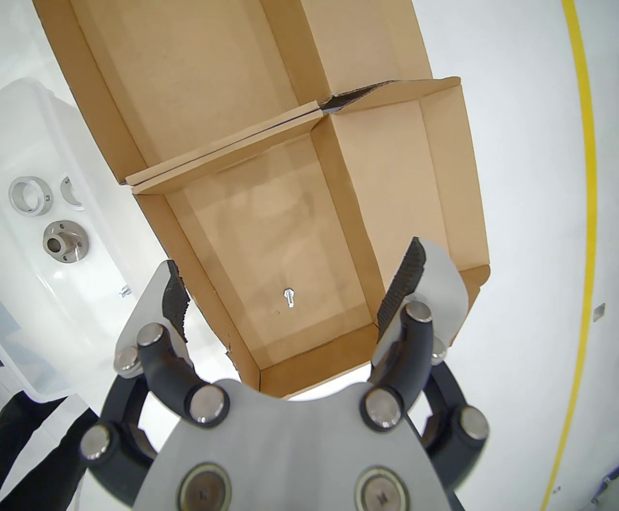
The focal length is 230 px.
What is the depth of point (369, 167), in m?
0.27
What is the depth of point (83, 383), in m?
0.35
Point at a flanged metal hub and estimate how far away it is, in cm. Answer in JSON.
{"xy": [62, 239], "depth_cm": 27.1}
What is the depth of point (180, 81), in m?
0.26
